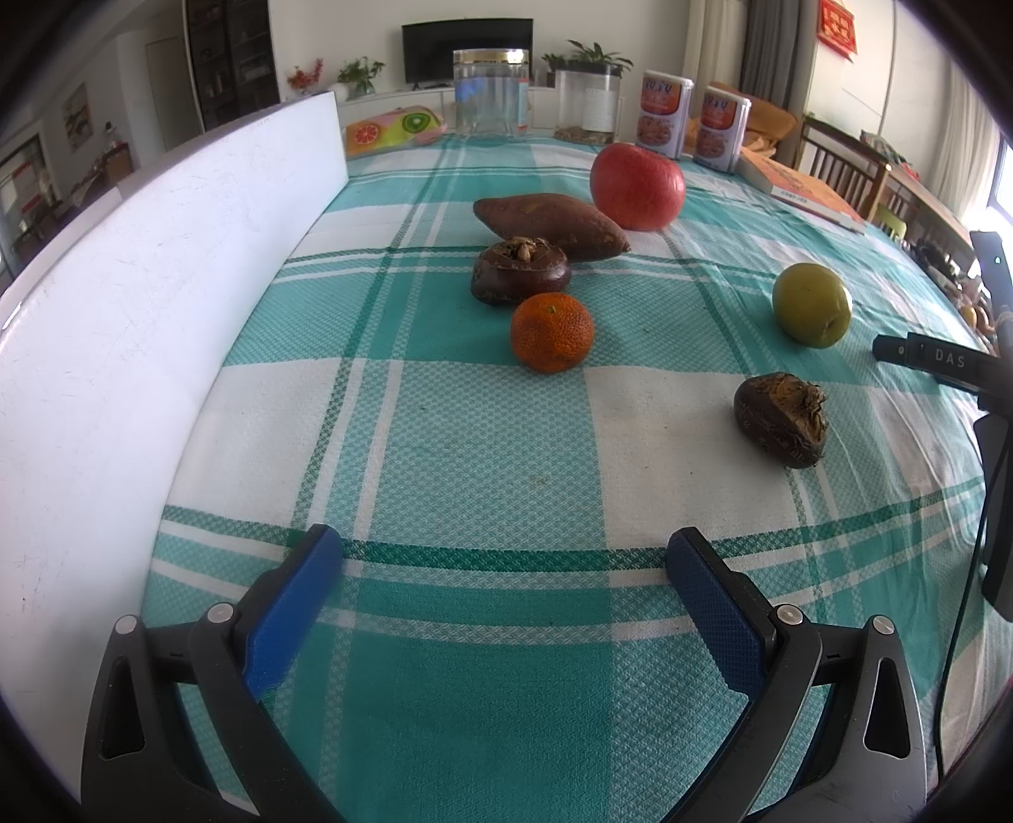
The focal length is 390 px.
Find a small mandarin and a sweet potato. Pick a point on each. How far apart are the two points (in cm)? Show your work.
Small mandarin: at (553, 331), depth ≈ 13.8 cm
Sweet potato: at (549, 225), depth ≈ 18.2 cm
Offset in the image plane ≈ 6.7 cm
Depth offset = 18.2 - 13.8 = 4.4 cm
Distance = sqrt(offset in the image plane^2 + depth offset^2) = sqrt(6.7^2 + 4.4^2) = 8.0 cm
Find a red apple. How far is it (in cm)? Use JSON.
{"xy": [637, 185], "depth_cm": 20.5}
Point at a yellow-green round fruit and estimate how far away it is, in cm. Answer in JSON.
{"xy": [812, 304], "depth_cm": 14.8}
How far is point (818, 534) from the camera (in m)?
0.106
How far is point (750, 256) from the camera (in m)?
0.229
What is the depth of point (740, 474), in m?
0.123
